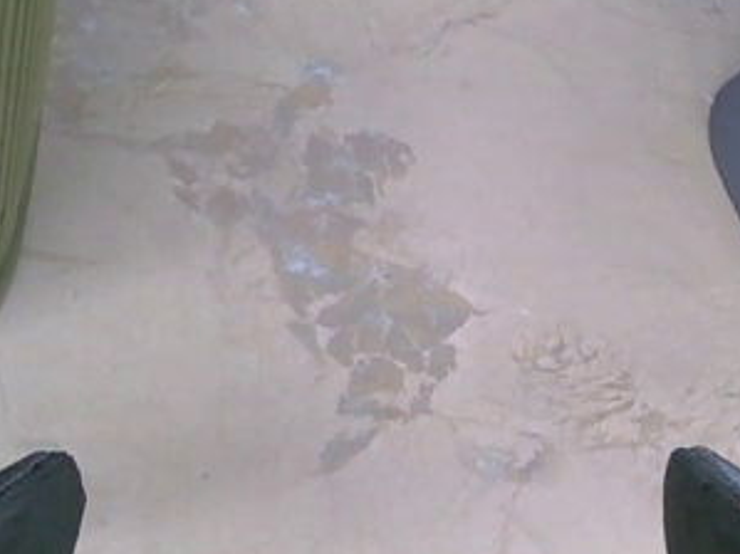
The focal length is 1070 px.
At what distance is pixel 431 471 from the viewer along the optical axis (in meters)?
0.505

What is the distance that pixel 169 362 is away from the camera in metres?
0.468

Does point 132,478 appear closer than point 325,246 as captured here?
Yes

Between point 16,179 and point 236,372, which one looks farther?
point 236,372

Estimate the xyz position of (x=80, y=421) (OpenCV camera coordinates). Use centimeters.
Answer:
(-11.9, 6.0, 44.7)

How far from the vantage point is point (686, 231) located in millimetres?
612

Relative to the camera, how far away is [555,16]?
2.023ft

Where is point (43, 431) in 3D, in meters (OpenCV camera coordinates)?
(-0.132, 0.063, 0.439)

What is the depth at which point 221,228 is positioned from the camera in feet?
1.627

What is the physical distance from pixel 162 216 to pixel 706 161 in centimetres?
33.4

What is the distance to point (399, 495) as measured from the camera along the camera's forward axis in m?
0.494

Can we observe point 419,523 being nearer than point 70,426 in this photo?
No

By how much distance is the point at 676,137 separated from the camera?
62.9 centimetres

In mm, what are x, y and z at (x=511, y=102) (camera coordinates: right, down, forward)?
(78, -96, 585)

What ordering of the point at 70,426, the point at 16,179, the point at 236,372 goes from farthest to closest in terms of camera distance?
the point at 236,372 → the point at 70,426 → the point at 16,179

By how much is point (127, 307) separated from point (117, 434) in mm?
55

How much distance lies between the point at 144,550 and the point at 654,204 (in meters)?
0.343

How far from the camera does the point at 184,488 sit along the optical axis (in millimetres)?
456

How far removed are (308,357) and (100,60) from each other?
16.6 cm

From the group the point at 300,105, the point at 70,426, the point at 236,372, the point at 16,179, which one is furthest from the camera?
the point at 300,105

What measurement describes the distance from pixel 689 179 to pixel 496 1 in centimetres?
15.5

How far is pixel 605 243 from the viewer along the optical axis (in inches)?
23.05

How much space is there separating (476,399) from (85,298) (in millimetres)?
192
